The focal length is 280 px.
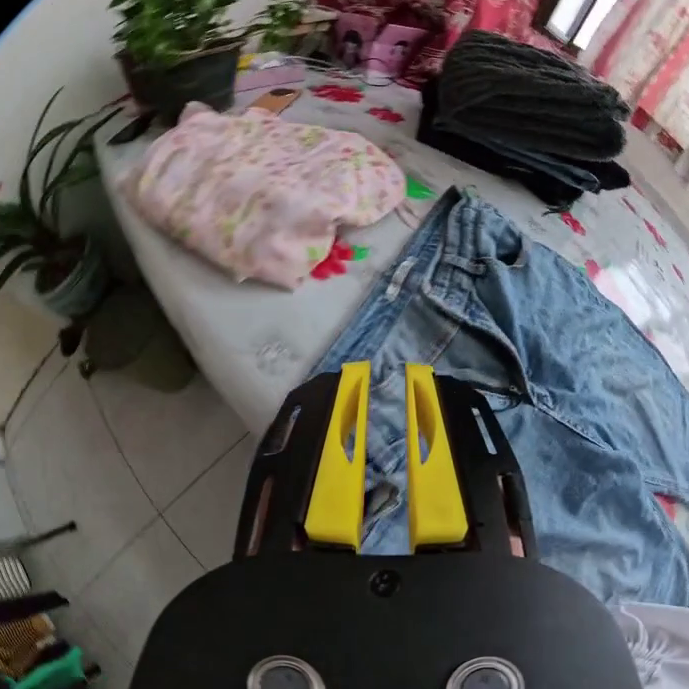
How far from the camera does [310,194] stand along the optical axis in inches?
12.85

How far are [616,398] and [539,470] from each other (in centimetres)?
21.9

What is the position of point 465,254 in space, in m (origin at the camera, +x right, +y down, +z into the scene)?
(0.175, -0.137, 0.380)

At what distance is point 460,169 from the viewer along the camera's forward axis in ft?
1.777

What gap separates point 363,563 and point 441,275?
38.8 centimetres

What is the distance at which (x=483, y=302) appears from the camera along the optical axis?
14.14 inches

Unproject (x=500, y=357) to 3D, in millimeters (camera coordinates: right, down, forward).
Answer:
(197, 14, 320)

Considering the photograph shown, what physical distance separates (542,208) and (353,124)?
50.7 cm

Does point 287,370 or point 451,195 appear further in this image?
point 451,195

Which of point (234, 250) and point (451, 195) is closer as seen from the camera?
point (234, 250)

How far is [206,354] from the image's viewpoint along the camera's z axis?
1.095 feet

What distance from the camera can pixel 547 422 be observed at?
0.929 feet

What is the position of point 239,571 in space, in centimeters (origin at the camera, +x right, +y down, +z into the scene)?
(-2.5, 4.8, 4.7)

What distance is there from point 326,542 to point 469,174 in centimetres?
71.1

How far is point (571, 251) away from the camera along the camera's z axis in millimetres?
488

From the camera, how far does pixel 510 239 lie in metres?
0.394

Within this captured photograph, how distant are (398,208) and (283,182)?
0.208 meters

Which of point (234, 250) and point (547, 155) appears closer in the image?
point (234, 250)

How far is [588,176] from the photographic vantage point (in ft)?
1.410

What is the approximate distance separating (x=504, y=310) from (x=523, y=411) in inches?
5.45

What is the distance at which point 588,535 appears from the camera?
226mm
